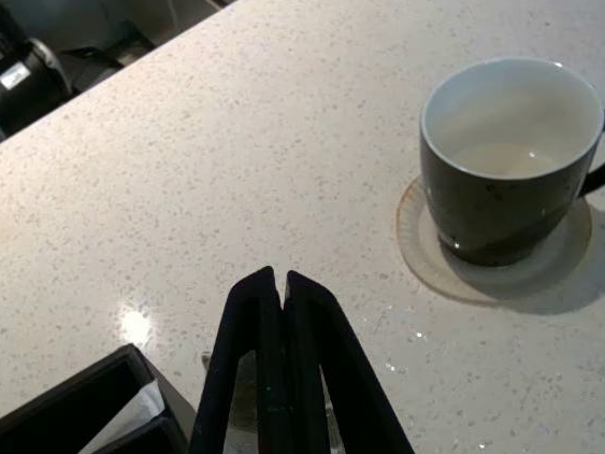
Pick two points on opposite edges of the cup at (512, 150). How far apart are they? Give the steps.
Real size ≈ 9.8 cm
Opposite edges: (449, 78), (567, 212)
Size in pixels = √((567 - 449)² + (212 - 78)²) = 179 px
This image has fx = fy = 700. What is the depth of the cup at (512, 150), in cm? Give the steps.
Depth = focal length × real size / size in pixels = 700 × 9.8 / 179 = 38.3 cm
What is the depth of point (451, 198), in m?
0.380
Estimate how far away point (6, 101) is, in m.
1.227
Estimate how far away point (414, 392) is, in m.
0.404
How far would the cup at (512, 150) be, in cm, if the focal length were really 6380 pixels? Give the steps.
Depth = focal length × real size / size in pixels = 6380 × 9.8 / 179 = 349.3 cm
